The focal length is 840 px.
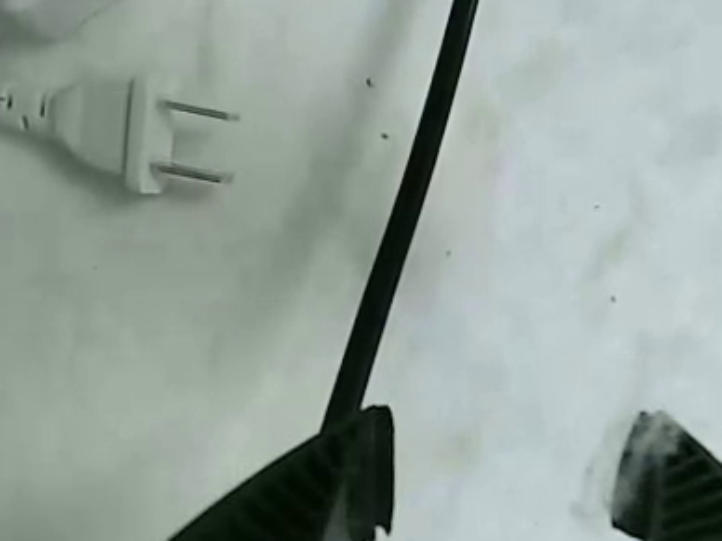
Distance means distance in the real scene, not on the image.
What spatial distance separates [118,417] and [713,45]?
0.500 feet

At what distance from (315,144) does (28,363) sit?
0.08 m

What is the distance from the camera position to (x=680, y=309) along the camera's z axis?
181 millimetres

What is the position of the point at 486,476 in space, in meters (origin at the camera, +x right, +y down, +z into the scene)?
(0.027, 0.045, 0.182)

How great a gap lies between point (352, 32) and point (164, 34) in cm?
4.0

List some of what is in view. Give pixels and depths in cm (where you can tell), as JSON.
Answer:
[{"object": "loose white plug", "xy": [118, 132], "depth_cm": 18.7}, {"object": "black cord", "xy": [412, 179]}]

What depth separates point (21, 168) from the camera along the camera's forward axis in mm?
189

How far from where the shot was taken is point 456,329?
0.18 m

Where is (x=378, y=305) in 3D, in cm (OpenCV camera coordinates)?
(0.4, 0.7, 17.8)

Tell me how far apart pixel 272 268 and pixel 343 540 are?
85 millimetres

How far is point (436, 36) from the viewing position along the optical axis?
7.30 inches

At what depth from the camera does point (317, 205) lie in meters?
0.18

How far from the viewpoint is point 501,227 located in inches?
7.22

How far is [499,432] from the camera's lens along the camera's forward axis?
0.596 ft

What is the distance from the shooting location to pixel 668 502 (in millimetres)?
105
